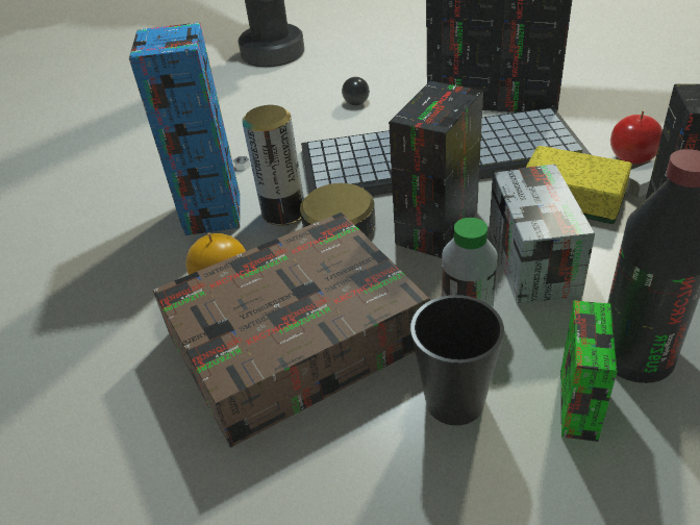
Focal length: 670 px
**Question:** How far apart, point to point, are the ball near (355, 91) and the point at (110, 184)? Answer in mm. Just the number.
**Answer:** 364

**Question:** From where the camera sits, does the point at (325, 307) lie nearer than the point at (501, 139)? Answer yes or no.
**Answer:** yes

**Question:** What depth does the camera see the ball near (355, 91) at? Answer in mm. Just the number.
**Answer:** 982

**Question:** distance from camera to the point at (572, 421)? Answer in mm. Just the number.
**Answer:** 534

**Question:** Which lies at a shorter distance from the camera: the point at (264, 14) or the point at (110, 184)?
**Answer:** point at (110, 184)

